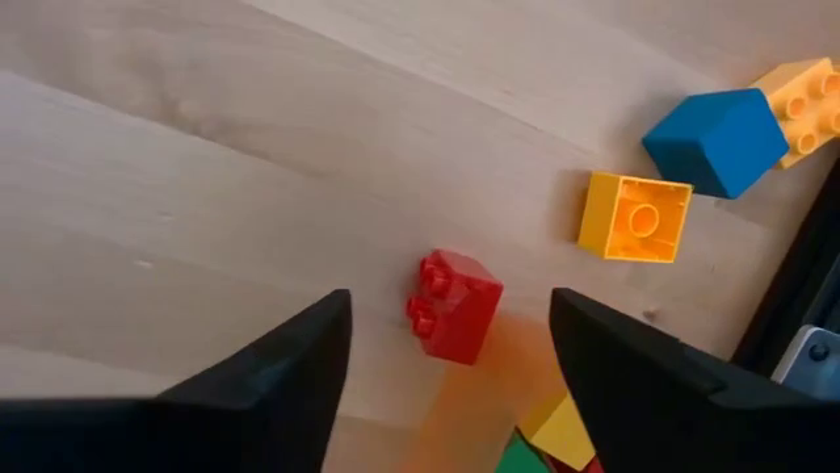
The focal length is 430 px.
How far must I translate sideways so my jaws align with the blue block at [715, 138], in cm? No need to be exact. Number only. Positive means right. 10
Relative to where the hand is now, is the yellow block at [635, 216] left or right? right
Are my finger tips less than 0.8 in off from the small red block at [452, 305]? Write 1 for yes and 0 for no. 0
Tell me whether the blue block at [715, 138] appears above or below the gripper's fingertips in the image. above
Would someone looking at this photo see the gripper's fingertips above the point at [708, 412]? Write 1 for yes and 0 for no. 1
